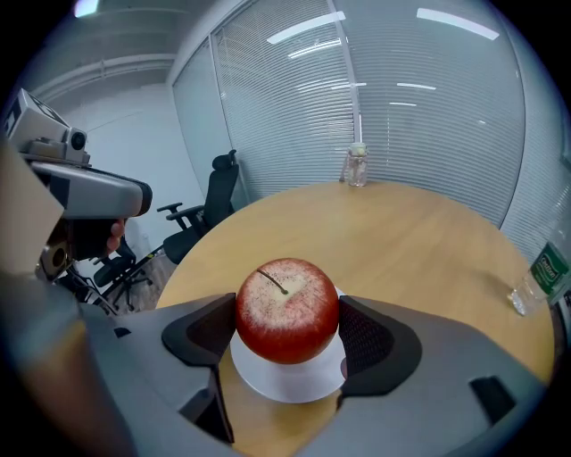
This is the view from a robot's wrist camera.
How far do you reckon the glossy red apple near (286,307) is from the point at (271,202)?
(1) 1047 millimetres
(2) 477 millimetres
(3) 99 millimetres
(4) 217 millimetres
2
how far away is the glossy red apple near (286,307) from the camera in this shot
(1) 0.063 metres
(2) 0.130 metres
1
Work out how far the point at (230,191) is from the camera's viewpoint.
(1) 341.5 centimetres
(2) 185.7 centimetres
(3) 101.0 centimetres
3
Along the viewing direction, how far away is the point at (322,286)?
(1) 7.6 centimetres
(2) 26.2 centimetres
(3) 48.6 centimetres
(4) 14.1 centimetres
1
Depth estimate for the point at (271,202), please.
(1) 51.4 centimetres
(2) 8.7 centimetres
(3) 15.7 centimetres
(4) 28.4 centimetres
1
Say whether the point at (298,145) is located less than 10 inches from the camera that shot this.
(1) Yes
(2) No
2
